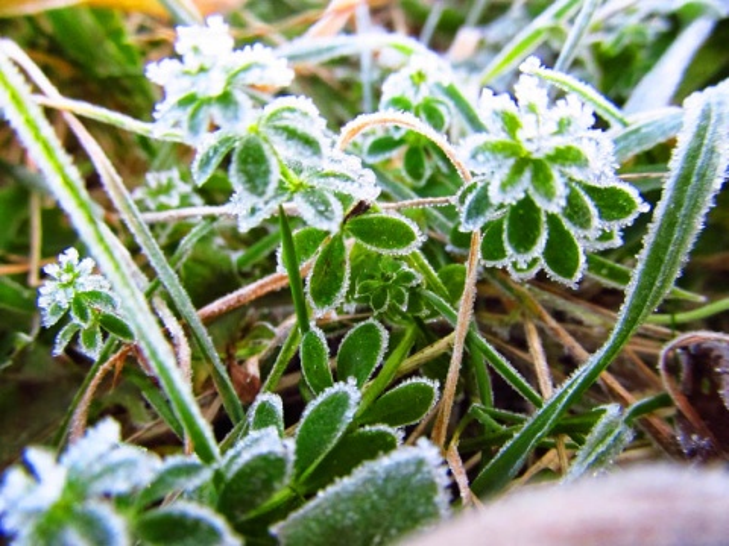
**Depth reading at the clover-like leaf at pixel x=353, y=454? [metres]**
0.145

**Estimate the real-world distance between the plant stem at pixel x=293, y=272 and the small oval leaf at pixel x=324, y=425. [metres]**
0.021

